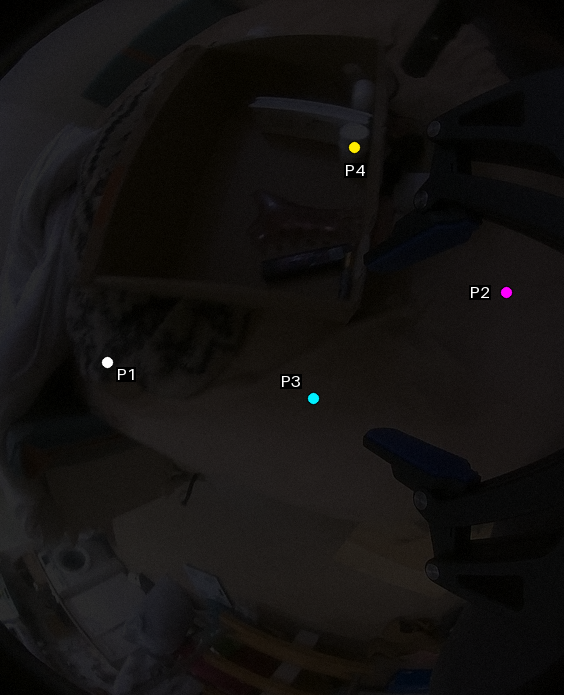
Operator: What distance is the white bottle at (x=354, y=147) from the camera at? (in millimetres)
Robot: ~179 millimeters
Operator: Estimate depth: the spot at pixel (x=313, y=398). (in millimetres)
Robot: ~226 millimeters
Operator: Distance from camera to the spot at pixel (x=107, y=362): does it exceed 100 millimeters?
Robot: Yes
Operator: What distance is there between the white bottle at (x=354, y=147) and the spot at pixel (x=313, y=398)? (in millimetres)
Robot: ~225 millimeters
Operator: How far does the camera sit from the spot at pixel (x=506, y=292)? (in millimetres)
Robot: ~158 millimeters
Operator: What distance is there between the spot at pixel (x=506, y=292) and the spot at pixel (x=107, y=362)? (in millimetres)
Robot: ~388 millimeters
